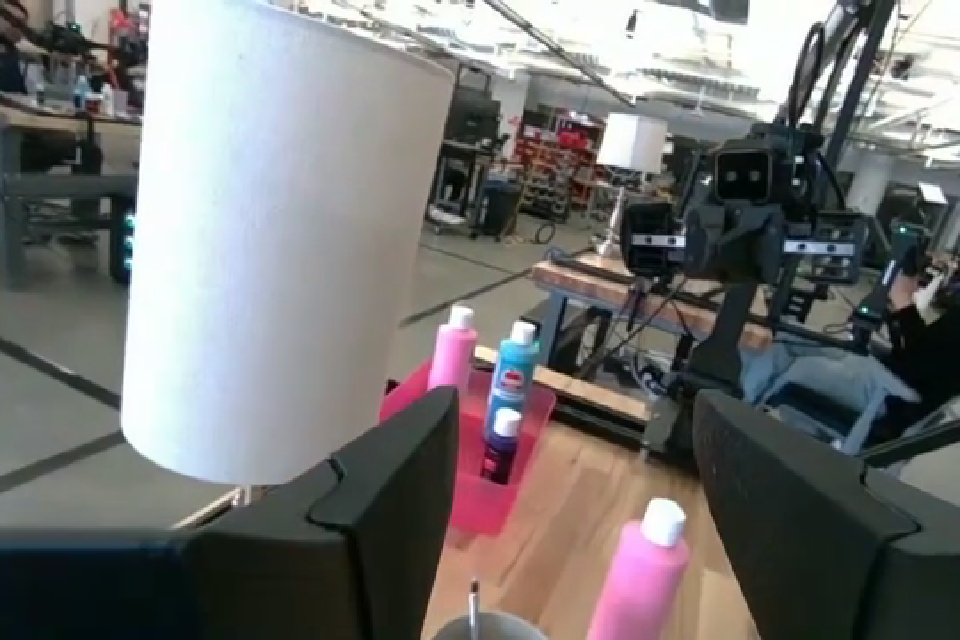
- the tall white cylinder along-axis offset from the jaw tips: 18.5 centimeters.
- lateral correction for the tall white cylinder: Left.
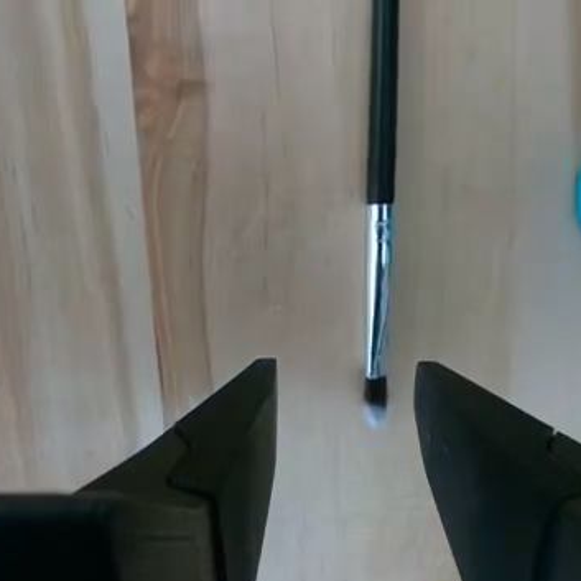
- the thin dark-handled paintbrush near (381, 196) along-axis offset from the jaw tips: 2.7 centimeters.
